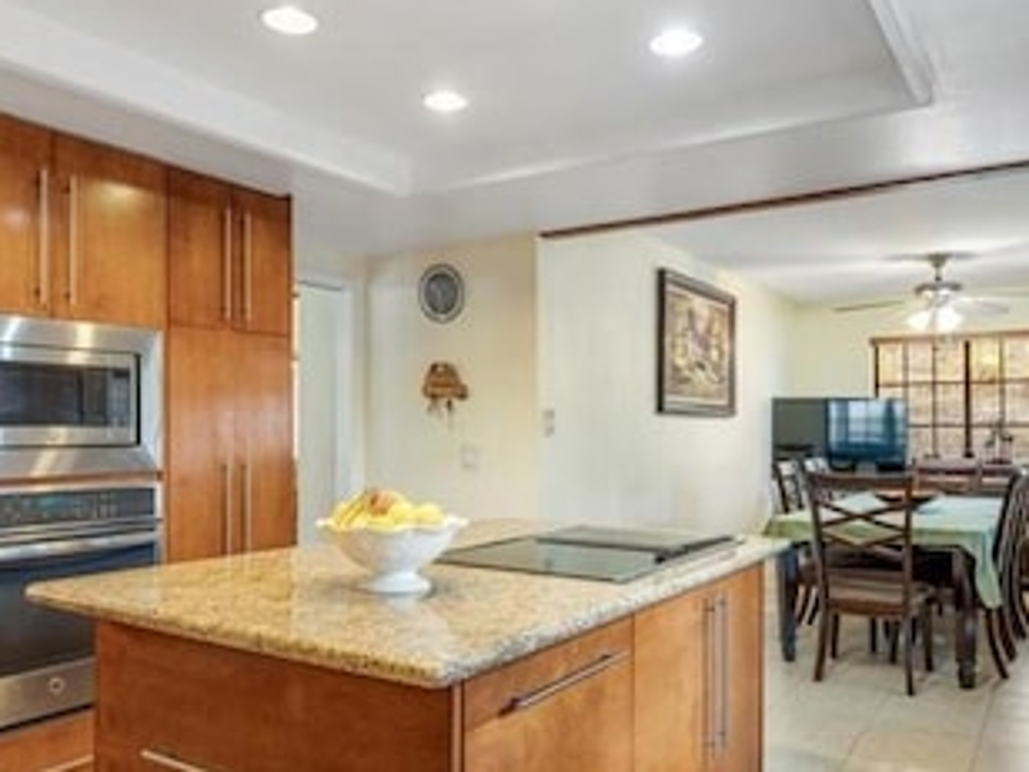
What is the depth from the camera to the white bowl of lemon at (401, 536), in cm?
175.3
